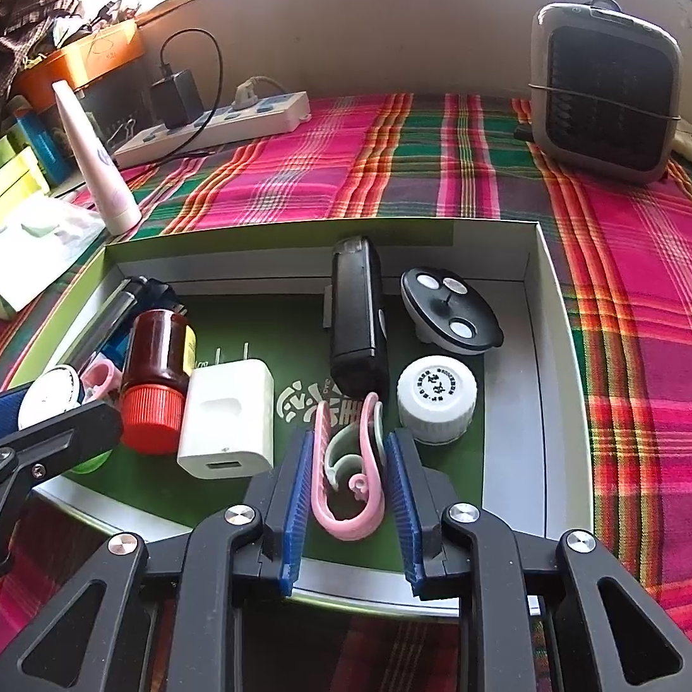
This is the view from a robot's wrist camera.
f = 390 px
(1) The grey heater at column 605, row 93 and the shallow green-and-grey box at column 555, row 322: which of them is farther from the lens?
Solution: the grey heater
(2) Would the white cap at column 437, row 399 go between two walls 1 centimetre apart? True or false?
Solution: false
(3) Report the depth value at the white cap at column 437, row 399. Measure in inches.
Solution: about 4.8 inches
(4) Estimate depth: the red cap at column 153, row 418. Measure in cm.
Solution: about 12.9 centimetres
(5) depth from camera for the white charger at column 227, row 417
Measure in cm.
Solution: about 12.9 centimetres
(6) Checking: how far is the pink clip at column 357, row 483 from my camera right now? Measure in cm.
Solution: about 11.4 centimetres
